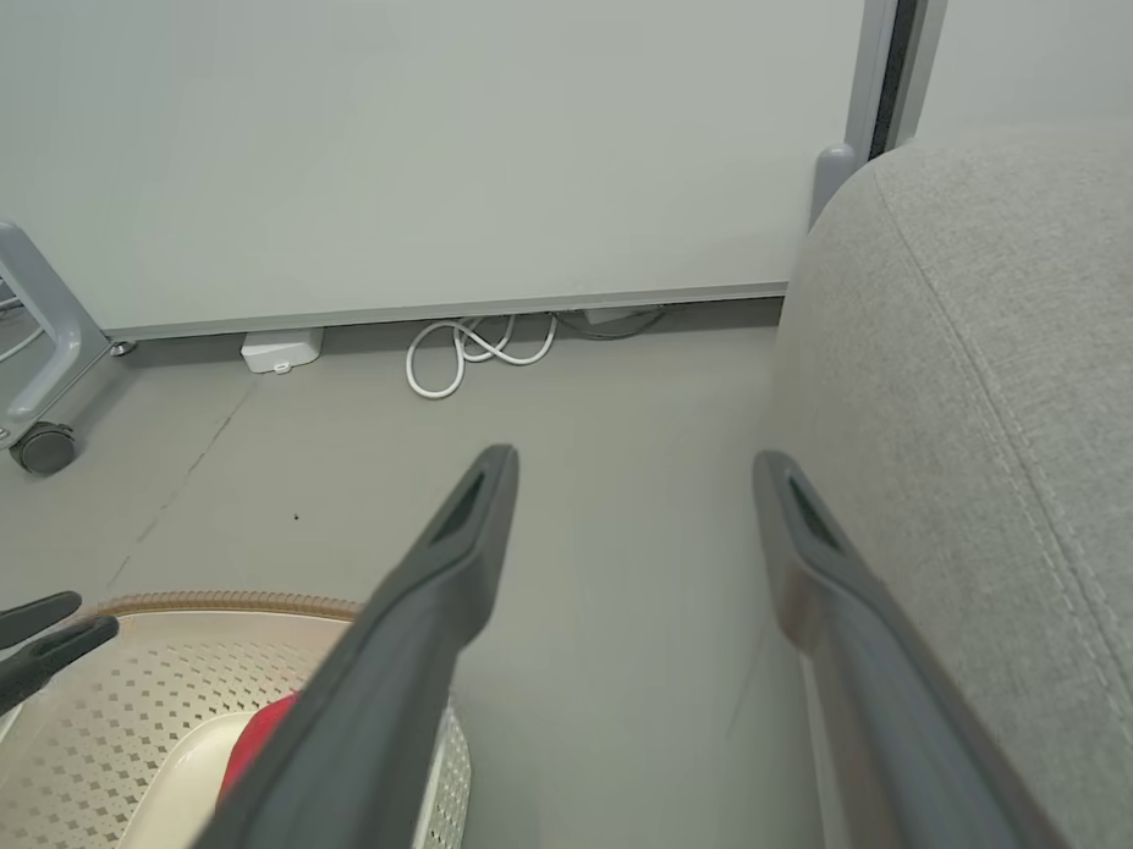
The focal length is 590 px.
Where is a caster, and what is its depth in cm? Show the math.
Pixel: (44, 450)
Edges: (25, 470), (69, 426)
Apparent size = √((69 − 25)² + (470 − 426)²) = 62 px
Real size ≈ 6.8 cm
Depth = focal length × real size / apparent size = 590 × 6.8 / 62 = 64.7 cm
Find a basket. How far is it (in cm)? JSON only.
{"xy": [83, 804], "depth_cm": 38.8}
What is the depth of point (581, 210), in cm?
66.4
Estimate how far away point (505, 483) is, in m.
0.097
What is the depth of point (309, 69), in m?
0.556
